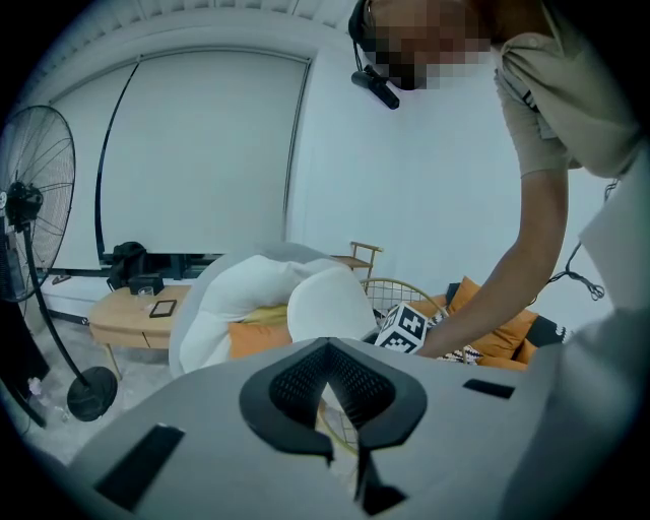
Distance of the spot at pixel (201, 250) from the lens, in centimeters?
about 103.0 centimeters
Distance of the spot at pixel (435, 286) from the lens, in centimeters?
about 119.1 centimeters
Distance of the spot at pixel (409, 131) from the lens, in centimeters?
about 119.6 centimeters
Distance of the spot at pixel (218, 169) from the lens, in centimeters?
about 91.2 centimeters
